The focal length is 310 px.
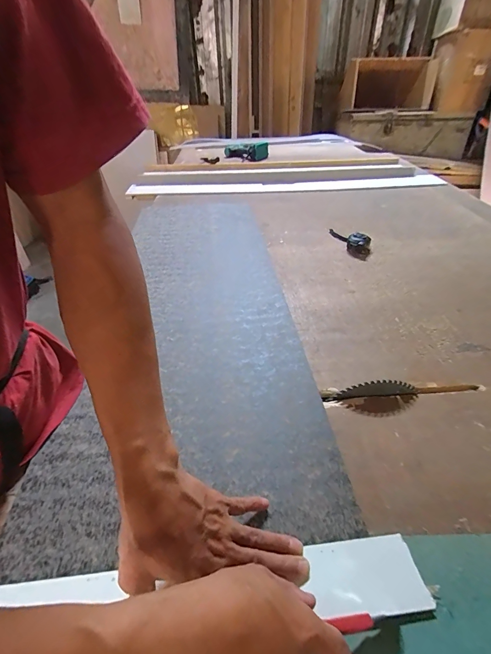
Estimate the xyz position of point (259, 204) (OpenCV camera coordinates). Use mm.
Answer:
(49, -414, 1061)

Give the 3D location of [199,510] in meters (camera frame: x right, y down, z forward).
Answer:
(-0.041, 0.166, 0.285)

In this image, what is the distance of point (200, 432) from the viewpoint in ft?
1.40

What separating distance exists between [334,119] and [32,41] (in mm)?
2690

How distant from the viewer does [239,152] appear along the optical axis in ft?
5.51

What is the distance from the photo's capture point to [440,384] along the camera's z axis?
19.49 inches

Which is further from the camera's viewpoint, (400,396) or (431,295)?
(431,295)

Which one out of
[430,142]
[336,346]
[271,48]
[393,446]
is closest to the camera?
[393,446]

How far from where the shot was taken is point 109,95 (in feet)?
0.77

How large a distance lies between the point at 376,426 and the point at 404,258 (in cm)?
49.7

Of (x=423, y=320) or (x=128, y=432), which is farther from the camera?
(x=423, y=320)

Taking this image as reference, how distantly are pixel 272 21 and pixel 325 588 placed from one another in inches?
110.70

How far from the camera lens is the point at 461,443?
1.371 feet

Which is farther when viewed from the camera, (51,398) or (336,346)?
(336,346)

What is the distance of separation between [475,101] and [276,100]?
1196mm

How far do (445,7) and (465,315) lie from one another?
241.5cm

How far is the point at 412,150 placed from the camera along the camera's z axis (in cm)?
211.5

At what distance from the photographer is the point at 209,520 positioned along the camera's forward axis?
29.1 centimetres

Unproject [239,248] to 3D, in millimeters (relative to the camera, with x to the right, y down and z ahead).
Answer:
(-16, -214, 862)

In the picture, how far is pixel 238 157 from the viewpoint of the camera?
1.63m

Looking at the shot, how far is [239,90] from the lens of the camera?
7.425 ft

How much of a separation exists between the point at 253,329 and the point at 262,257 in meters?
0.30

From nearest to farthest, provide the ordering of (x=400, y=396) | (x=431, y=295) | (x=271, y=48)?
(x=400, y=396)
(x=431, y=295)
(x=271, y=48)
